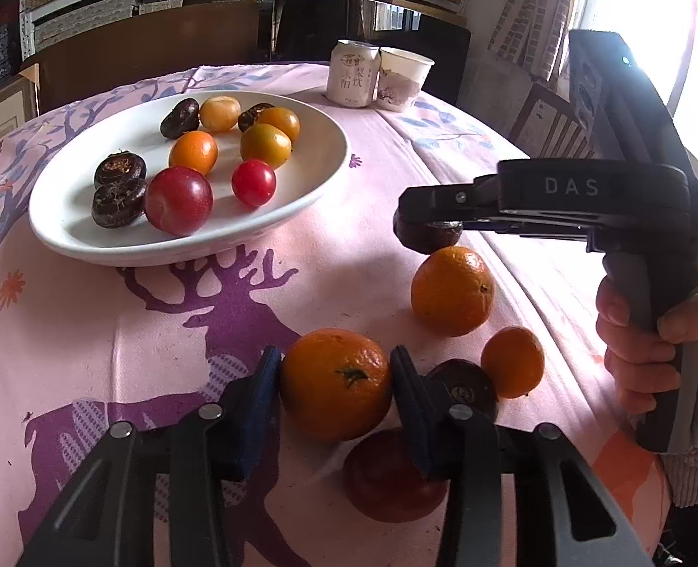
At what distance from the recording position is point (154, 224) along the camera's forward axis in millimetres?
142

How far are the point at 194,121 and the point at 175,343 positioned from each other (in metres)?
0.210

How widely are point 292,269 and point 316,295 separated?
0.022m

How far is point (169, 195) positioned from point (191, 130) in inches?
5.65

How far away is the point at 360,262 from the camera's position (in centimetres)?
18.5

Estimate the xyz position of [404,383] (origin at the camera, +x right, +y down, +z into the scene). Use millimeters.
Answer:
(19, 34, 99)

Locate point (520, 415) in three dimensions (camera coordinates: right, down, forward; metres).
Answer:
(0.092, 0.070, 0.134)

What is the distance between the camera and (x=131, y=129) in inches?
8.58

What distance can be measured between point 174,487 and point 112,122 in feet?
1.045

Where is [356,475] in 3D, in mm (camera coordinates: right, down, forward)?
(3, 68, 94)

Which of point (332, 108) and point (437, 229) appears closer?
point (437, 229)

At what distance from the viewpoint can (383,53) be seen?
313 mm

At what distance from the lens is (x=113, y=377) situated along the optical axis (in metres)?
0.109

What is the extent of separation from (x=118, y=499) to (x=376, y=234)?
0.639 ft

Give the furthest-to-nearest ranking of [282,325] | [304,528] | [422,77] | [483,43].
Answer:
[483,43] > [422,77] > [282,325] > [304,528]

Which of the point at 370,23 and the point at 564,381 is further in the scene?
the point at 370,23

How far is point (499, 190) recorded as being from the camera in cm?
9.7

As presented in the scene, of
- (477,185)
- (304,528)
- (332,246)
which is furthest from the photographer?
(332,246)

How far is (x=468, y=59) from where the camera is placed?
116.0cm

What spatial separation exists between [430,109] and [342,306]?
0.375m

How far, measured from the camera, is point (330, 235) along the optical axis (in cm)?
19.4

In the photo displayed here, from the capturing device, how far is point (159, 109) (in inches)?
9.34

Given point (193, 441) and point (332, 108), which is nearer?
point (193, 441)
